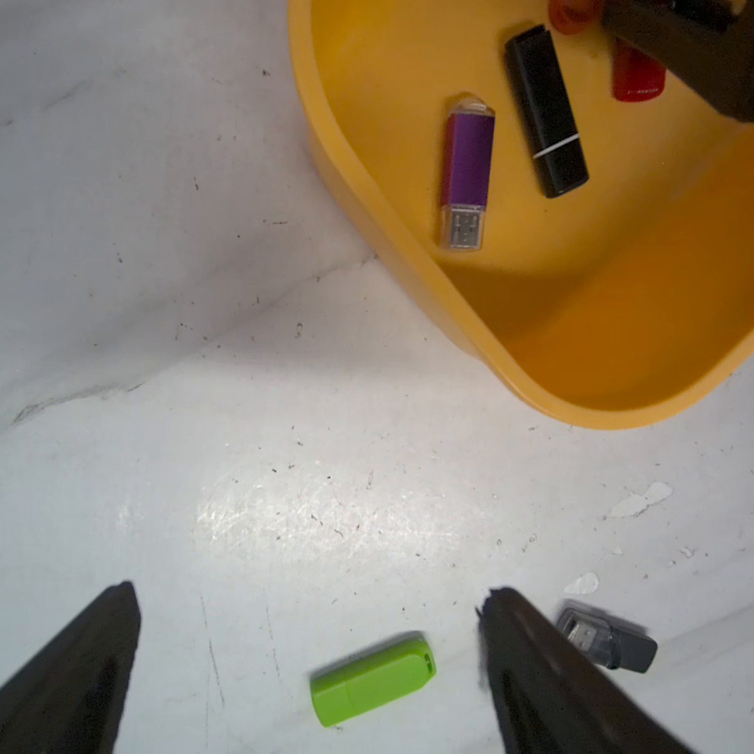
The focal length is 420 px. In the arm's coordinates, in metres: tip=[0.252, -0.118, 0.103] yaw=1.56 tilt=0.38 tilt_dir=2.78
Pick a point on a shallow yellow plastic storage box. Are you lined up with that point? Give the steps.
Shallow yellow plastic storage box: pixel (638, 366)
Going straight down, the gripper lands at: (290, 473)
Gap right in the image ≈ 0.114 m
Gap up in the image ≈ 0.046 m
Image right, in the arm's axes = (cos(yaw), sin(yaw)) = (cos(1.56), sin(1.56)) = (0.011, 1.000)
Image up, in the arm's axes = (-sin(yaw), cos(yaw)) = (-1.000, 0.011)
Move = gap right * image right + gap up * image up = 0.114 * (0.011, 1.000) + 0.046 * (-1.000, 0.011) = (-0.045, 0.115) m
Target = tip + move = (0.252, -0.118) + (-0.045, 0.115) = (0.207, -0.003) m
Distance to move = sqrt((-0.045)^2 + 0.115^2) = 0.123 m
Lined up (within 0.02 m)? 0.123 >= 0.02, so no
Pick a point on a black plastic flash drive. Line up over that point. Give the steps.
Black plastic flash drive: pixel (547, 111)
Going straight down, the gripper lands at: (290, 473)
Gap right in the image ≈ 0.098 m
Gap up in the image ≈ 0.134 m
Image right, in the arm's axes = (cos(yaw), sin(yaw)) = (cos(1.56), sin(1.56)) = (0.011, 1.000)
Image up, in the arm's axes = (-sin(yaw), cos(yaw)) = (-1.000, 0.011)
Move = gap right * image right + gap up * image up = 0.098 * (0.011, 1.000) + 0.134 * (-1.000, 0.011) = (-0.133, 0.099) m
Target = tip + move = (0.252, -0.118) + (-0.133, 0.099) = (0.119, -0.019) m
Distance to move = sqrt((-0.133)^2 + 0.099^2) = 0.166 m
Lined up already (within 0.02 m)? 0.166 >= 0.02, so no
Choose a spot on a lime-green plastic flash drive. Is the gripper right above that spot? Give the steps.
Lime-green plastic flash drive: pixel (371, 683)
Going straight down, the gripper lands at: (290, 473)
Gap right in the image ≈ 0.036 m
Gap up in the image ≈ -0.094 m
Image right, in the arm's axes = (cos(yaw), sin(yaw)) = (cos(1.56), sin(1.56)) = (0.011, 1.000)
Image up, in the arm's axes = (-sin(yaw), cos(yaw)) = (-1.000, 0.011)
Move = gap right * image right + gap up * image up = 0.036 * (0.011, 1.000) + (-0.094) * (-1.000, 0.011) = (0.094, 0.035) m
Target = tip + move = (0.252, -0.118) + (0.094, 0.035) = (0.346, -0.083) m
Distance to move = sqrt(0.094^2 + 0.035^2) = 0.100 m
Lined up (within 0.02 m)? 0.100 >= 0.02, so no
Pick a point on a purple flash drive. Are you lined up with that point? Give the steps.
Purple flash drive: pixel (465, 155)
Going straight down, the gripper lands at: (290, 473)
Gap right in the image ≈ 0.066 m
Gap up in the image ≈ 0.119 m
Image right, in the arm's axes = (cos(yaw), sin(yaw)) = (cos(1.56), sin(1.56)) = (0.011, 1.000)
Image up, in the arm's axes = (-sin(yaw), cos(yaw)) = (-1.000, 0.011)
Move = gap right * image right + gap up * image up = 0.066 * (0.011, 1.000) + 0.119 * (-1.000, 0.011) = (-0.118, 0.067) m
Target = tip + move = (0.252, -0.118) + (-0.118, 0.067) = (0.134, -0.051) m
Distance to move = sqrt((-0.118)^2 + 0.067^2) = 0.136 m
Lined up (within 0.02 m)? 0.136 >= 0.02, so no
